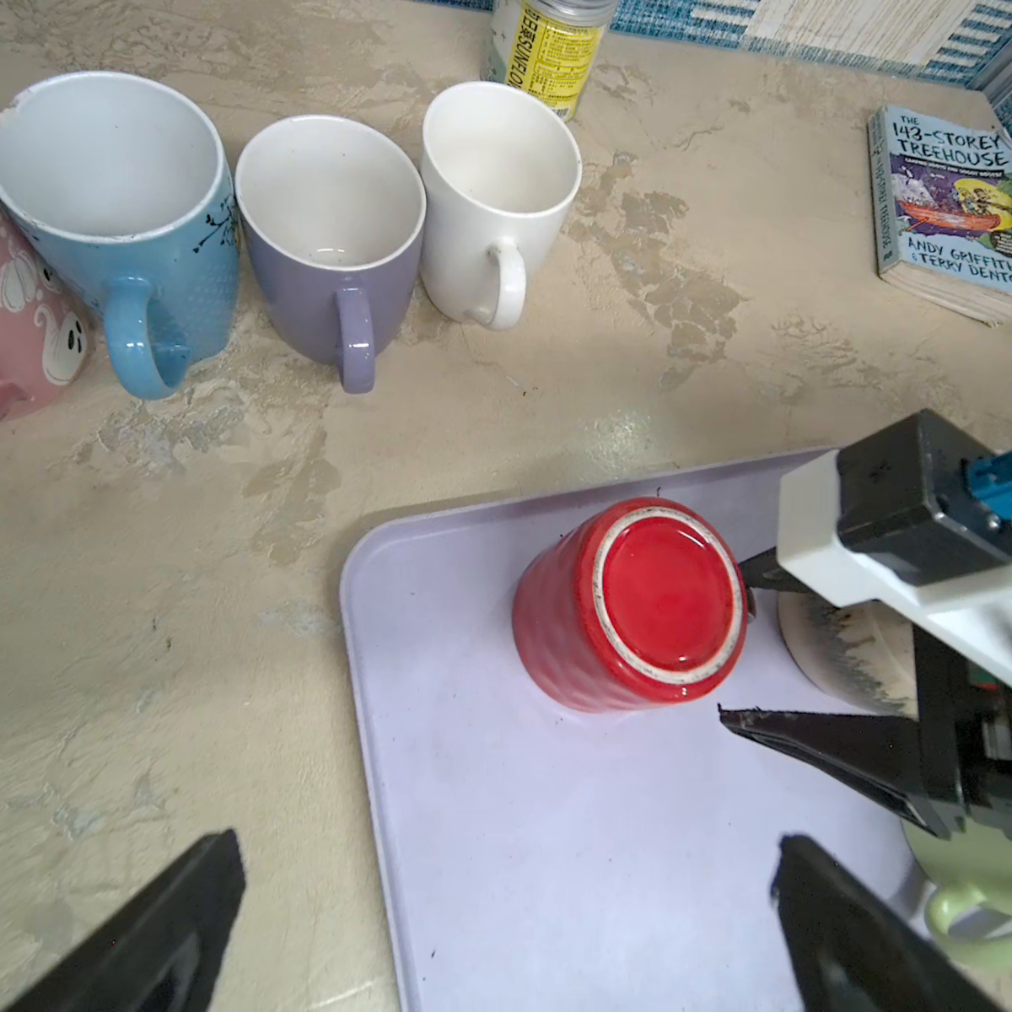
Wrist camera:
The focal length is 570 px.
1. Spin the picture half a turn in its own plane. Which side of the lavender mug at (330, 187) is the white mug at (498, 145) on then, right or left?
left
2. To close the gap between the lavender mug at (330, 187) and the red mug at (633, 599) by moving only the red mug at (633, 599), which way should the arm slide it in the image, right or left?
left
